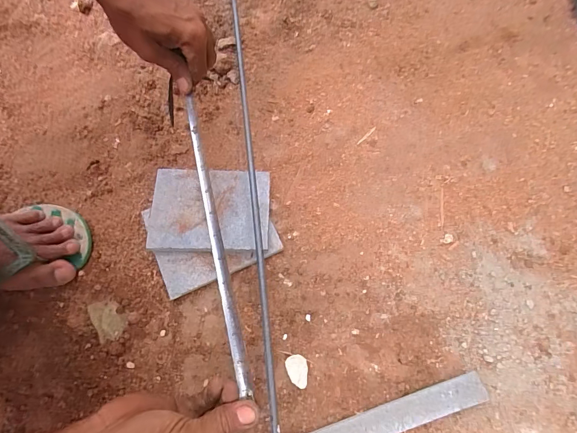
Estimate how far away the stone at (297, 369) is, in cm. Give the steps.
Opposite edges: (294, 354), (300, 389)
Physical size: about 4.2 cm
Size in pixels = sqrt((300 - 294)^2 + (389 - 354)^2) = 36 px
Focal length: about 340 px
Distance = focal length * physical size / size in pixels = 340 * 4.2 / 36 = 39.7 cm
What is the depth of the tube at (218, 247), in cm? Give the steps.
Opposite edges: (186, 96), (247, 399)
Physical size: about 32.8 cm
Size in pixels = sqrt((247 - 186)^2 + (399 - 96)^2) = 309 px
Distance = focal length * physical size / size in pixels = 340 * 32.8 / 309 = 36.1 cm
